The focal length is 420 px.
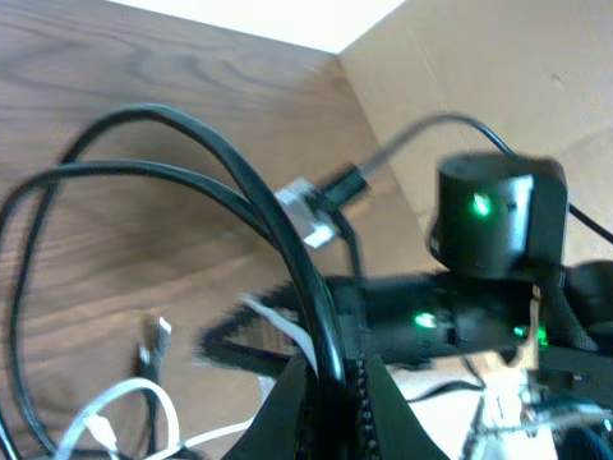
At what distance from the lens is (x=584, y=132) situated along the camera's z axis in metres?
0.708

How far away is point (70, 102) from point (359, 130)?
1.917 feet

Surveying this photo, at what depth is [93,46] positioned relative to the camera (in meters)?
0.459

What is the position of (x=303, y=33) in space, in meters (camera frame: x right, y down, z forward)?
(-0.005, -0.373, 0.790)

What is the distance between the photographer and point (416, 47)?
0.835m

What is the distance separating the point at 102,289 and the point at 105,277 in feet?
0.036

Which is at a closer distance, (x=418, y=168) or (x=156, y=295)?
(x=156, y=295)

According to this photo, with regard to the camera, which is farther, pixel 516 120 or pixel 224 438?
pixel 516 120

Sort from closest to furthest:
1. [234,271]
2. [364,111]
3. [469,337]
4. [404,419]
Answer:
[404,419]
[469,337]
[234,271]
[364,111]

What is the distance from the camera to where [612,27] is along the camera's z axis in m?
0.651

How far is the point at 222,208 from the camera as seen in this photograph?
0.508m

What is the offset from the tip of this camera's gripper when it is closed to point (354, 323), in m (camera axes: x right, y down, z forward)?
(0.021, 0.018, 0.135)

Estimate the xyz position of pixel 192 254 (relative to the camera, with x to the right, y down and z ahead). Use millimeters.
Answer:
(-120, 26, 450)

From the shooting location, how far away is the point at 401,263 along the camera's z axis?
799mm

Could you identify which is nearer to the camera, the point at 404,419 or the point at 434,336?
the point at 404,419

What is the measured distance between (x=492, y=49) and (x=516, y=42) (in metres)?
0.043

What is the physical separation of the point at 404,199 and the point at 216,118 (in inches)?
19.69

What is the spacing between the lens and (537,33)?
71.3cm

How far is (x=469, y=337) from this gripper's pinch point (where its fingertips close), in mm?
170

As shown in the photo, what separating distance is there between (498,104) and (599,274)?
644 millimetres

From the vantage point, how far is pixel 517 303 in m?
0.234

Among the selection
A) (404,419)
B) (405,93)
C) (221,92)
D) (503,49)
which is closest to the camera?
(404,419)

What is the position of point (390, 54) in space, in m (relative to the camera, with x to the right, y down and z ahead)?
(0.178, -0.373, 0.868)

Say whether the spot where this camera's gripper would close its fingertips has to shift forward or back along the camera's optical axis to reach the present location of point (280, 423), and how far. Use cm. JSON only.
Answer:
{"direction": "back", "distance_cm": 3.2}

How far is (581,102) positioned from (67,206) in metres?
0.796

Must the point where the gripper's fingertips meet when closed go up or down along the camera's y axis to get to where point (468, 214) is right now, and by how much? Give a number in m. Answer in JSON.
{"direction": "up", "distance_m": 0.042}

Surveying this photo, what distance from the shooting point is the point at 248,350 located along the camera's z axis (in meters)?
0.257
